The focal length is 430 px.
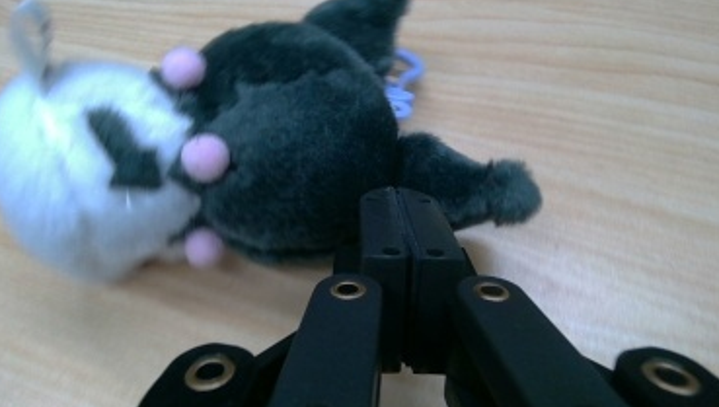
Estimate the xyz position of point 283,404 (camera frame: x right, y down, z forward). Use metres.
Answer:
(-0.009, 0.023, 0.048)

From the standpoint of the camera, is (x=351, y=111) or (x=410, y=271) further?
(x=351, y=111)

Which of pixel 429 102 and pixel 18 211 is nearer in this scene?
pixel 18 211

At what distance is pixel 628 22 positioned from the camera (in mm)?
189

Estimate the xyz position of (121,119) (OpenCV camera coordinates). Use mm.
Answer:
(-57, -20, 102)

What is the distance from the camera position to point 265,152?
0.105m

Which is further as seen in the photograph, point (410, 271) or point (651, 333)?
point (651, 333)

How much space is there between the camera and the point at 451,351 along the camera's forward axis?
2.97 inches

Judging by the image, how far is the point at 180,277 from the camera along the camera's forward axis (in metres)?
0.126

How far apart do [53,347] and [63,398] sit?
1.5cm

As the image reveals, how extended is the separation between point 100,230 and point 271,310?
0.049m

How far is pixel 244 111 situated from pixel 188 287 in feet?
0.184

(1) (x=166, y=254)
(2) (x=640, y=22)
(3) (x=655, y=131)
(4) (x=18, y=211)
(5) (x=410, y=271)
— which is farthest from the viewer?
(2) (x=640, y=22)

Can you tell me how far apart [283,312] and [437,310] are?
0.058 meters

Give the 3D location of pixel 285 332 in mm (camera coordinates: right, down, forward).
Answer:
(-21, 36, 117)

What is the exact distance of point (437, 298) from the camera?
7.6cm

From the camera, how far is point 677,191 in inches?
5.53

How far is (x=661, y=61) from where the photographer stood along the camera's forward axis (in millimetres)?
175

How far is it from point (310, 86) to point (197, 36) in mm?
106

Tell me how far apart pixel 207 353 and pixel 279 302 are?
6.2 cm

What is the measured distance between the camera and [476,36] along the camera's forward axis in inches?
7.26

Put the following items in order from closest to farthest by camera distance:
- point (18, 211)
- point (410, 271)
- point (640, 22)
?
point (410, 271) < point (18, 211) < point (640, 22)

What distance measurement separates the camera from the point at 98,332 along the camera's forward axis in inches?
4.61
